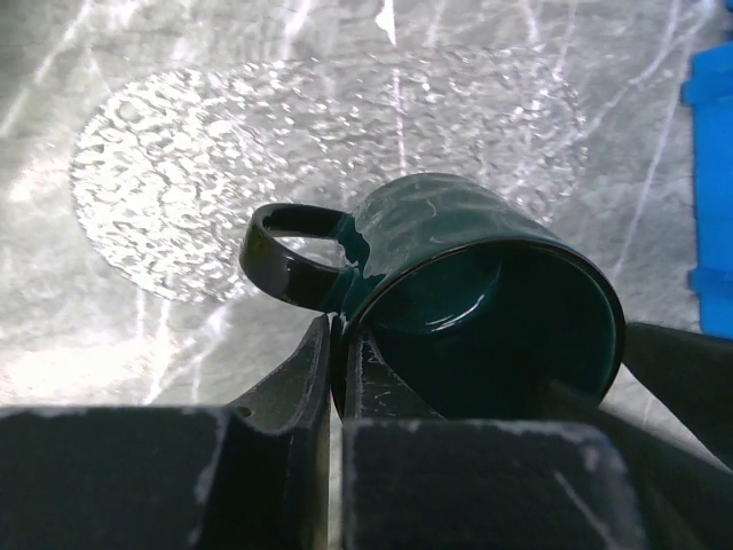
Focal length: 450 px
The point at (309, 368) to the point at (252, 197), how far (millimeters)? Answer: About 158 millimeters.
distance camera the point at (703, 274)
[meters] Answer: About 0.329 meters.
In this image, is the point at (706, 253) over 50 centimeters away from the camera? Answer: No.
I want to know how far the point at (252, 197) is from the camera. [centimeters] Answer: About 23.8 centimeters.
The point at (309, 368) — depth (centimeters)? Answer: About 10.1 centimeters.
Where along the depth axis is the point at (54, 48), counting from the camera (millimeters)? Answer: About 202 millimeters.
